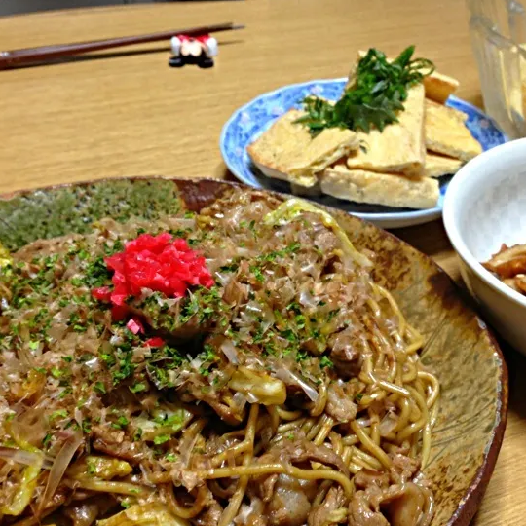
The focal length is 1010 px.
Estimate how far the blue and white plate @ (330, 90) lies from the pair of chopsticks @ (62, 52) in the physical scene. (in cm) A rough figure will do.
19 centimeters
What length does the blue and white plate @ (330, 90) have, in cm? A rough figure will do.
16 centimeters
